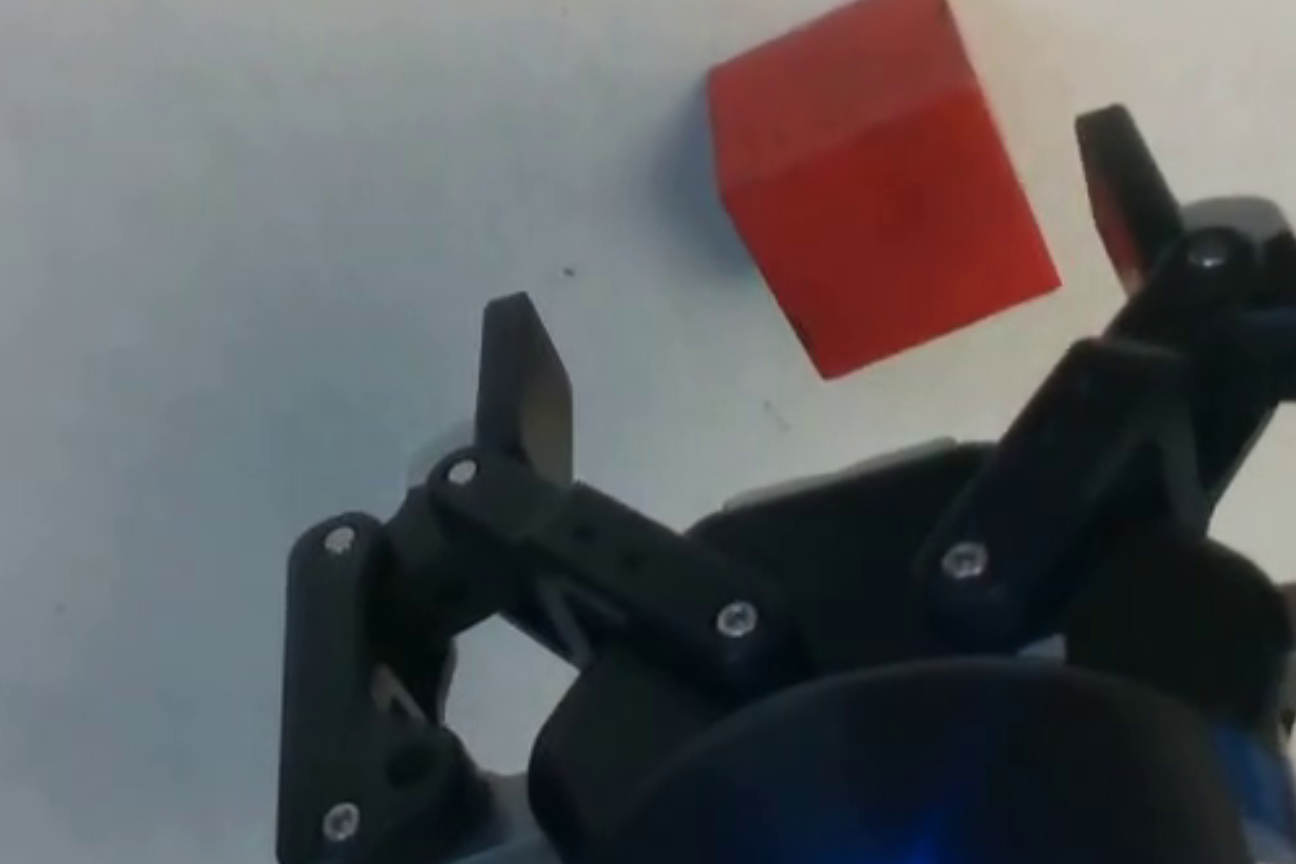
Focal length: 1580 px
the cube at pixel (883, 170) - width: 2 in
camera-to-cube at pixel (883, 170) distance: 11 in
